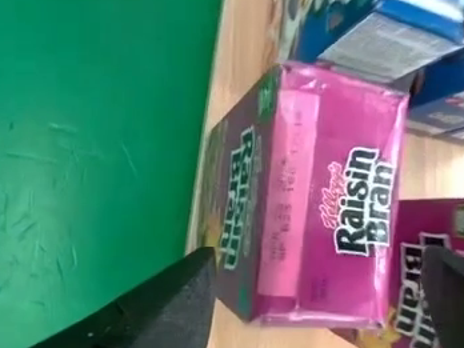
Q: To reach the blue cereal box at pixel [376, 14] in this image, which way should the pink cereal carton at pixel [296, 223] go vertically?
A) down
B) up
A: B
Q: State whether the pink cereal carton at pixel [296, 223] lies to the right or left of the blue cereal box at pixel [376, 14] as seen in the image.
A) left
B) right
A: A
